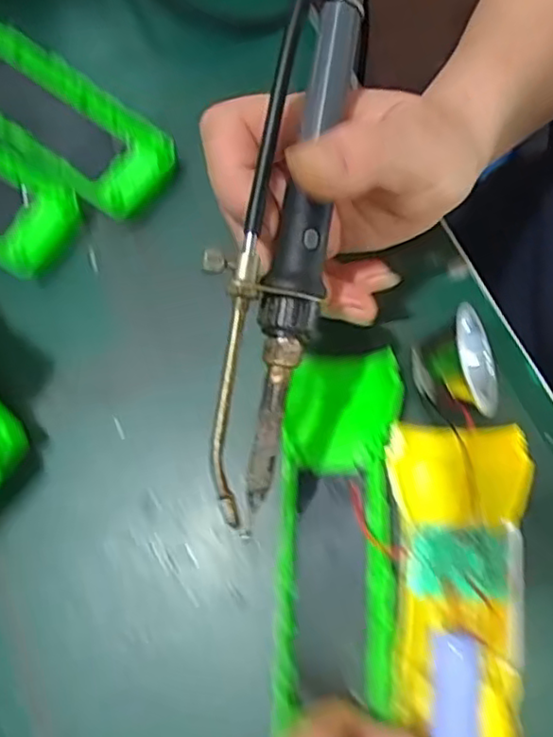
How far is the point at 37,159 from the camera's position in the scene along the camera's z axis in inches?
12.17

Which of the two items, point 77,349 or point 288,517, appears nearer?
point 288,517

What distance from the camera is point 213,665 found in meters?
0.28

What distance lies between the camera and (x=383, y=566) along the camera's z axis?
248mm

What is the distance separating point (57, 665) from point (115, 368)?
0.13 meters

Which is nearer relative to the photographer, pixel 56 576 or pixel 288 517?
pixel 288 517

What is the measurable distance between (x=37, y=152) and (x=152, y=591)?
20.6 centimetres

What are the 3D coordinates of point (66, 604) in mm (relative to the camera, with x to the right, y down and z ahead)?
(-87, 99, 288)

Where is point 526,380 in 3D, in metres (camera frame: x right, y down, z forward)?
(0.112, 0.005, 0.282)

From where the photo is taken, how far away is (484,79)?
10.52 inches

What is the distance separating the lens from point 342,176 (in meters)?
0.19

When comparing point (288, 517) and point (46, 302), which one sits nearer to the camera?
point (288, 517)

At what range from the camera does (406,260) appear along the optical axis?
0.30m

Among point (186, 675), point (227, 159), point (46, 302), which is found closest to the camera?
point (227, 159)

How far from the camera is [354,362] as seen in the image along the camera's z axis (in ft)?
0.93

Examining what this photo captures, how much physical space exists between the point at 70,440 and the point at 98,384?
28 mm

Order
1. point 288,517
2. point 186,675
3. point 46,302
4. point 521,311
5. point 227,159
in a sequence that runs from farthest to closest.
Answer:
1. point 521,311
2. point 46,302
3. point 186,675
4. point 288,517
5. point 227,159

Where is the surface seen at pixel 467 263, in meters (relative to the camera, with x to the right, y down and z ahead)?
(0.091, -0.050, 0.300)

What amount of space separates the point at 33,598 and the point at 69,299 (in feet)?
0.43

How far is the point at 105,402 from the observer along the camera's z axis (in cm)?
30.3

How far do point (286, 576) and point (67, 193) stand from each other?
19.6 centimetres

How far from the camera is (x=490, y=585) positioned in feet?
0.76

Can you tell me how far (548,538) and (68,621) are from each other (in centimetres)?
20.4
